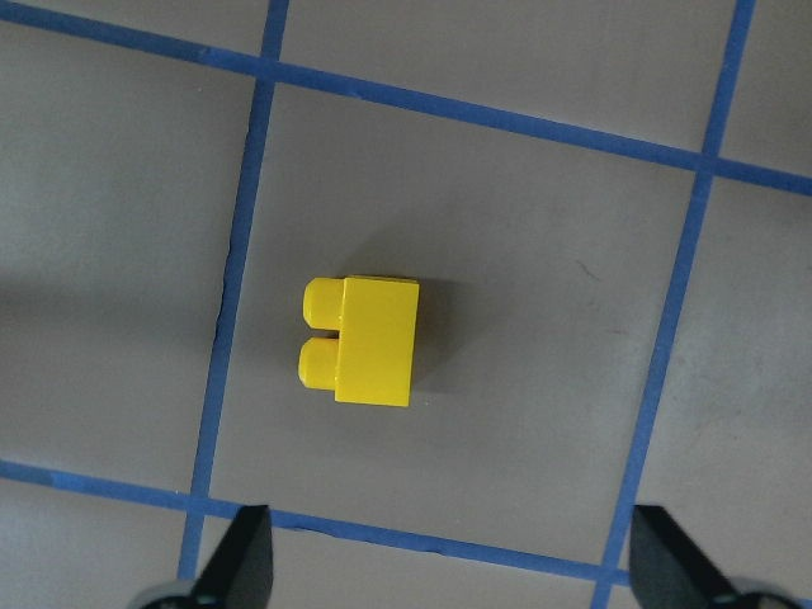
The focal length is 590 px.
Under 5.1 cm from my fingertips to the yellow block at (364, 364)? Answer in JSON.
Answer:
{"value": false}
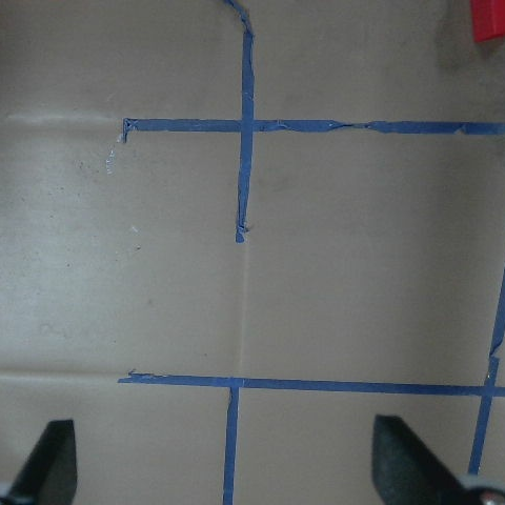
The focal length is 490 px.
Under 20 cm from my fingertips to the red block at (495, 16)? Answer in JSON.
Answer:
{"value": false}
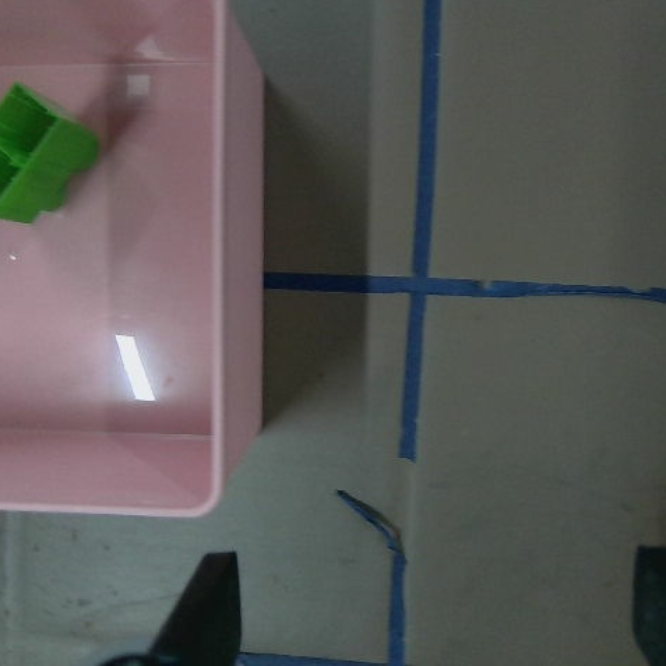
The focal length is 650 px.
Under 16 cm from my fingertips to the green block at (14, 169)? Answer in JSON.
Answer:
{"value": false}
